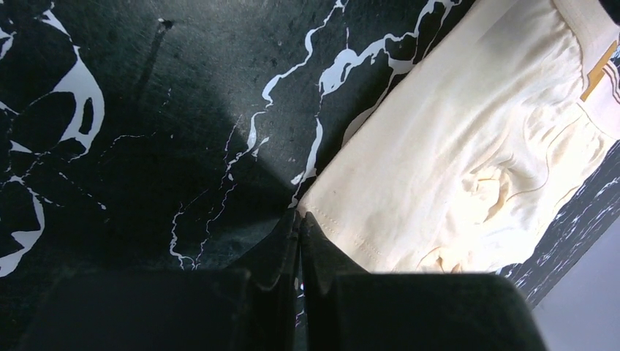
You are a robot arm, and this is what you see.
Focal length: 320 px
The distance between the lens and point (456, 102) is 171 mm.
For point (104, 35) versus point (372, 88), the deeper object is point (372, 88).
The 3D distance between point (376, 69) and point (550, 259) comes to 537 mm.
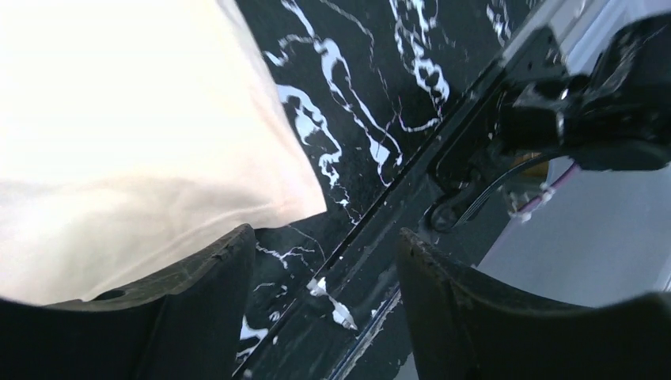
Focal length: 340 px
The distance between the lens and point (305, 245) is 233 mm.
For point (142, 340) versus point (369, 193), the deeper object is point (369, 193).
The 3D distance between point (60, 227) and point (369, 193) comes to 184 mm.
